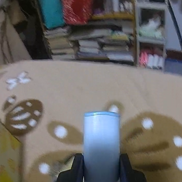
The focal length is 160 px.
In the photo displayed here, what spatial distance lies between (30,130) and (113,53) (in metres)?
0.94

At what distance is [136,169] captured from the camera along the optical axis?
23.3 cm

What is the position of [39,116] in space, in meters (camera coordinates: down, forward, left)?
(0.055, 0.353, 0.120)

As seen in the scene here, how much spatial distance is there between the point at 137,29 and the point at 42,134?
0.88 m

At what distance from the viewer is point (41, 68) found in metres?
0.53

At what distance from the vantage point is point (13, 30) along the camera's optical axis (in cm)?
106.9

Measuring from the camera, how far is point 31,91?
0.43 meters

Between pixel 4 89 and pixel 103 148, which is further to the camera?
pixel 4 89

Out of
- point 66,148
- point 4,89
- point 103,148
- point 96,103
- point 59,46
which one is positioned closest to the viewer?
point 103,148

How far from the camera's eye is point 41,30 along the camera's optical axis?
3.877 feet

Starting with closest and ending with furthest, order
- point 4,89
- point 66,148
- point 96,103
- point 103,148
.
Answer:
point 103,148
point 66,148
point 96,103
point 4,89

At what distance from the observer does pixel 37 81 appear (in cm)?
46.6

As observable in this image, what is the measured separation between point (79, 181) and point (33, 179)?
0.692 ft

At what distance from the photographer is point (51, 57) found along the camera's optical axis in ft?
4.20

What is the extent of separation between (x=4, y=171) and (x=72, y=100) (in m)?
0.22

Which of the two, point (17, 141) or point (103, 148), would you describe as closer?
point (103, 148)

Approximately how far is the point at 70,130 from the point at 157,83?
24.7cm

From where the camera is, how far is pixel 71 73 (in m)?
0.47

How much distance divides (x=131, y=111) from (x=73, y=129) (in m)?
0.13

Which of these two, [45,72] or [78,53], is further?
[78,53]

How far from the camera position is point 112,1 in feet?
3.15

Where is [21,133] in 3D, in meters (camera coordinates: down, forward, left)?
(0.090, 0.323, 0.157)

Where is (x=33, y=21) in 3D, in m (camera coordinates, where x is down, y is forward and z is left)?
(-0.607, 1.197, 0.487)
